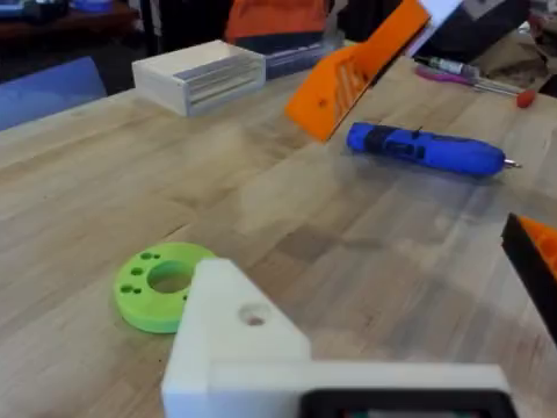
Measure the blue screwdriver near 428,148 for me, longest side.
[A] 6.3 inches [B] 12.3 inches [C] 17.3 inches [D] 8.8 inches
[D] 8.8 inches

Could you check which is nearer to the camera, the blue screwdriver near 428,148 or the bare white empty holder near 199,79?
[A] the bare white empty holder [B] the blue screwdriver
[B] the blue screwdriver

Depth of the bright green holed disc near 161,285 from the viewer?
[A] 7.1 inches [B] 14.3 inches [C] 3.6 inches
[B] 14.3 inches

How wide does the hand have to open to take the blue screwdriver near 428,148?
[A] 1.7 inches [B] 3.1 inches
[A] 1.7 inches

